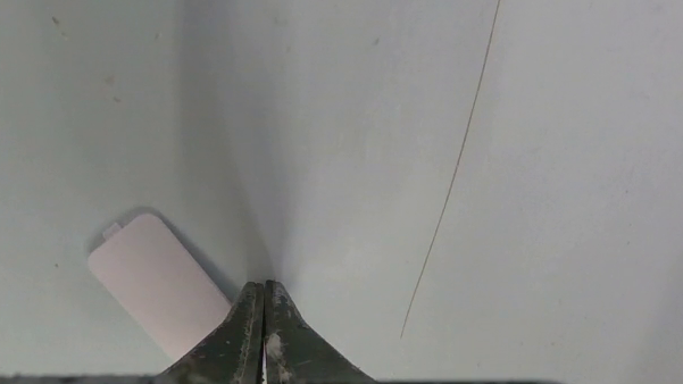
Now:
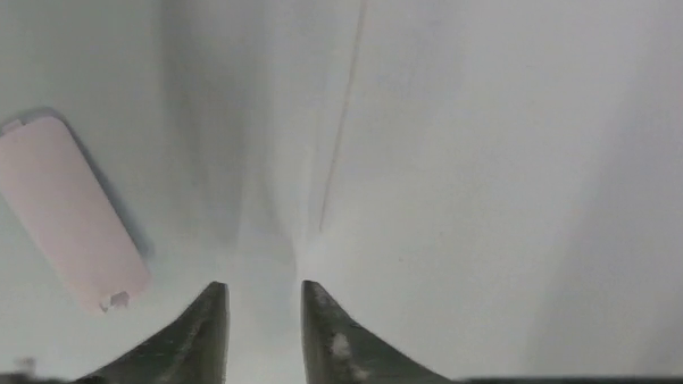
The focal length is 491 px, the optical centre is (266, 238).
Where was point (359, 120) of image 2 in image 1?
[449, 239]
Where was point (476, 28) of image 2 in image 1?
[574, 158]
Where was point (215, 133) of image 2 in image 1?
[306, 246]
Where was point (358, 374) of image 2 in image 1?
on the gripper
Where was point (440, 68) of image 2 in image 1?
[534, 194]
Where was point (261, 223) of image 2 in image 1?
[343, 328]
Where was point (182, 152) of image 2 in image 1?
[272, 262]
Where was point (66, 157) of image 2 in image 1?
[158, 263]
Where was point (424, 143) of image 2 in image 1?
[511, 261]
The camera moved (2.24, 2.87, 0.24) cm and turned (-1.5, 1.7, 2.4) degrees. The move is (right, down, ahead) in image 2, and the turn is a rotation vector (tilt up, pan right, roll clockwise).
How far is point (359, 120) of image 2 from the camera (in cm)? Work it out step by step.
Match in image 1: (449, 239)
Lens distortion: small
Without the rotation = (449, 239) rotated by (1.5, -1.7, -2.4) degrees = (432, 219)
Parallax in y = 219 - 120 = 99 px
Pixels from centre = 219 - 238 = -19 px
Depth = (focal length × move down - pixels from centre × move ahead) / parallax = (491 × 2.87 - (-19) × 0.24) / 99 = (1409.17 - (-4.56)) / 99 = 1413.73 / 99 = 14.3 cm
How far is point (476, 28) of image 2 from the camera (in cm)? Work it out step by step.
Match in image 1: (574, 158)
Lens distortion: small
Without the rotation = (574, 158) rotated by (1.5, -1.7, -2.4) degrees = (552, 134)
Parallax in y = 134 - 28 = 106 px
Pixels from centre = 134 - 238 = -104 px
Depth = (focal length × move down - pixels from centre × move ahead) / parallax = (491 × 2.87 - (-104) × 0.24) / 106 = (1409.17 - (-24.96)) / 106 = 1434.13 / 106 = 13.5 cm
